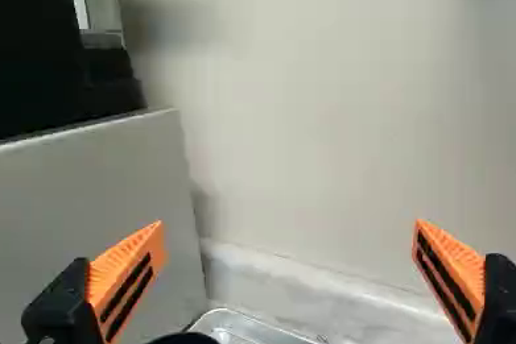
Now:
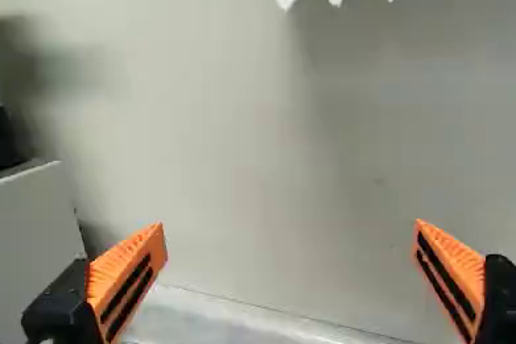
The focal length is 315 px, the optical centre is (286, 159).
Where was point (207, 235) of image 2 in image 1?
[318, 197]
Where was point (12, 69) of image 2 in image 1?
[124, 23]
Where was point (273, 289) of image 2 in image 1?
[391, 261]
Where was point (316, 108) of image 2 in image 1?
[479, 45]
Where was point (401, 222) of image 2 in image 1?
out of view
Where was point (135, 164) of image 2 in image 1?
[244, 119]
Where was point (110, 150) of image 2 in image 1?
[218, 105]
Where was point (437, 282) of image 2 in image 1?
on the gripper
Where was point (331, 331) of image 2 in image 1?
hidden
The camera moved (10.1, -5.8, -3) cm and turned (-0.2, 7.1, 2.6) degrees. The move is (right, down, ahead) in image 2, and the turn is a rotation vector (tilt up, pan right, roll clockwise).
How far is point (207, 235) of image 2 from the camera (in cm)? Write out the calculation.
Same point in image 1: (318, 197)
Lens distortion: small
With the camera's turn undone = (318, 197) rotated by (0.2, -7.1, -2.6) degrees = (281, 195)
Shift in x = 281 - 207 = 74 px
Pixels from centre = 281 - 286 = -5 px
Depth = (focal length * move right - pixels from centre * move ahead) / shift = (315 * 10.1 - (-5) * (-3)) / 74 = (3181.5 - 15) / 74 = 3166.5 / 74 = 42.8 cm
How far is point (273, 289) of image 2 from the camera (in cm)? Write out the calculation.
Same point in image 1: (391, 261)
Lens distortion: small
With the camera's turn undone = (391, 261) rotated by (0.2, -7.1, -2.6) degrees = (353, 253)
Shift in x = 353 - 273 = 80 px
Pixels from centre = 353 - 286 = 67 px
Depth = (focal length * move right - pixels from centre * move ahead) / shift = (315 * 10.1 - 67 * (-3)) / 80 = (3181.5 - (-201)) / 80 = 3382.5 / 80 = 42.3 cm
